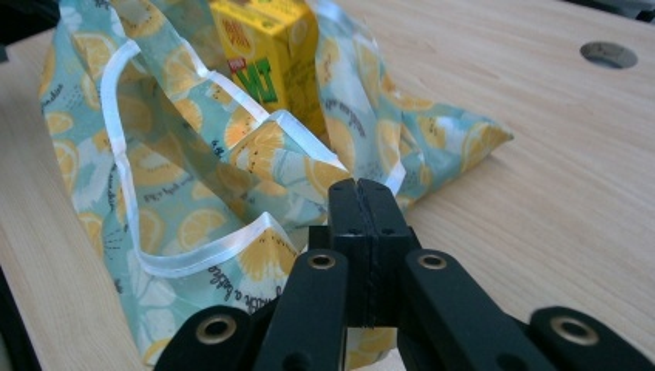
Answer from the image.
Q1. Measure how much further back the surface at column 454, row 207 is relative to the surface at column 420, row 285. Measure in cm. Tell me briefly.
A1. Something like 17.4 centimetres.

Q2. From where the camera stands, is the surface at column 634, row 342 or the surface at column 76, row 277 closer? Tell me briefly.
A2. The surface at column 634, row 342, by the look of it.

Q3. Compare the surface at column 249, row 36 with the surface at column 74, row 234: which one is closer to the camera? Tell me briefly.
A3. Pretty sure it's the surface at column 249, row 36.

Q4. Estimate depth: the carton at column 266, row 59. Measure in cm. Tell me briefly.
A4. Its depth is about 21.4 centimetres.

